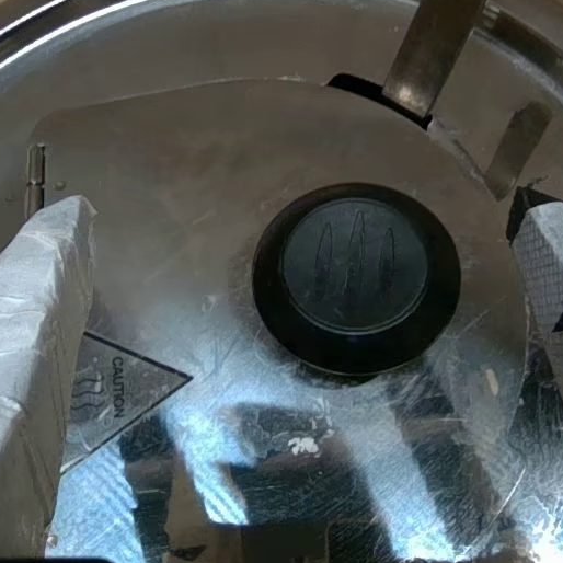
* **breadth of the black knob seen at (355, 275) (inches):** 1.7
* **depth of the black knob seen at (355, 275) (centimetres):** 14.8
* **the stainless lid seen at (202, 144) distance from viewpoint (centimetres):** 17.3
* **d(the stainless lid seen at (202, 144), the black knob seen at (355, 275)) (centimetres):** 5.2
